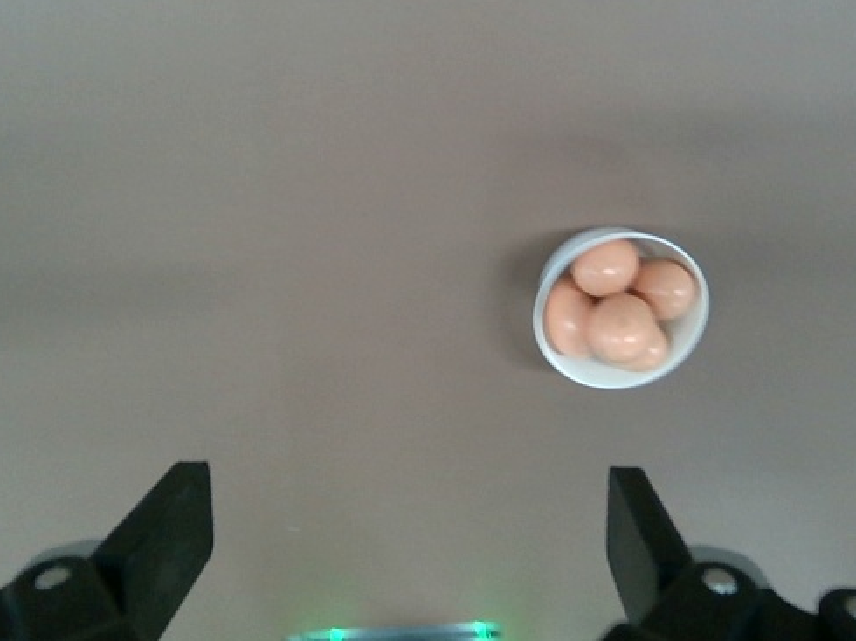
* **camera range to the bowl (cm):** 46.9
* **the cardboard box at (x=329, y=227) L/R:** no cardboard box in view
